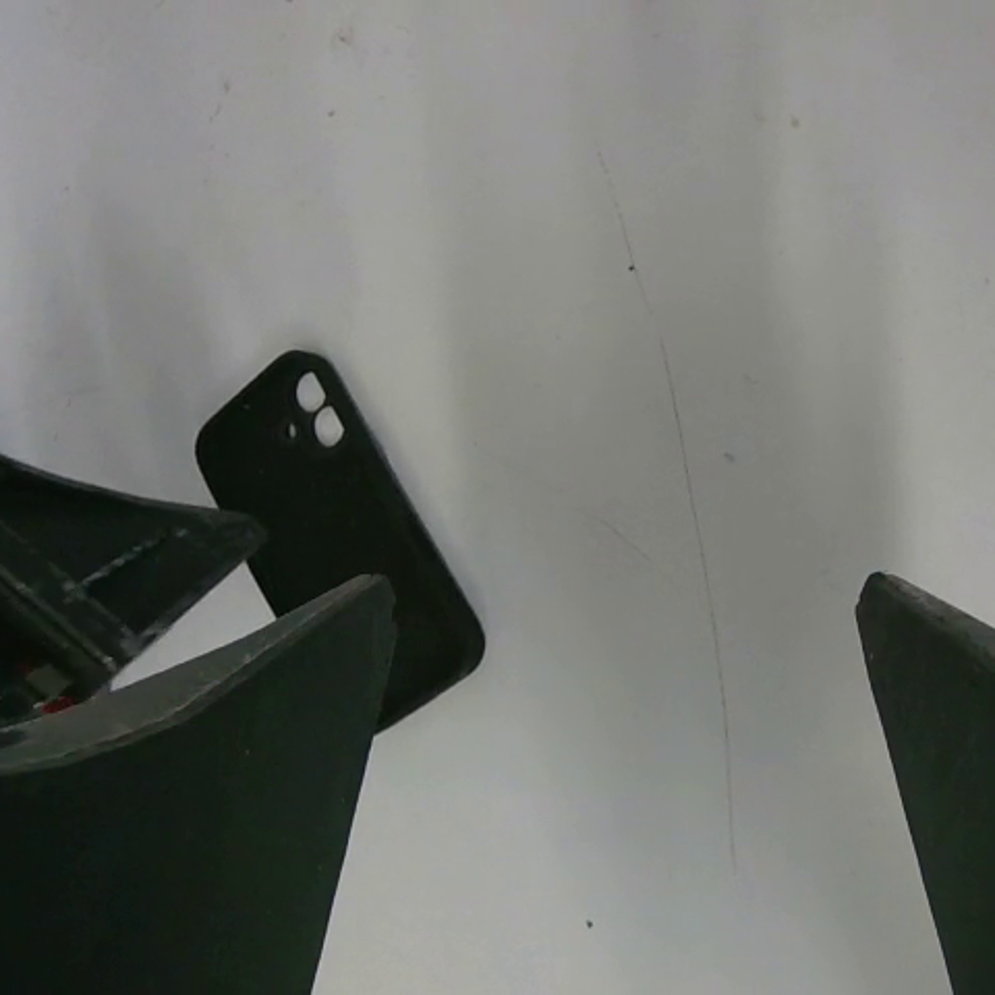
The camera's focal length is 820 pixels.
### Please say if the black phone case near (334, 508) is on the left or right of the tool.
1. right 2. left
2

### Determine if the end effector, advanced 300 mm along its pointing direction, would still be short of the black phone case near (334, 508).
1. Yes 2. No
2

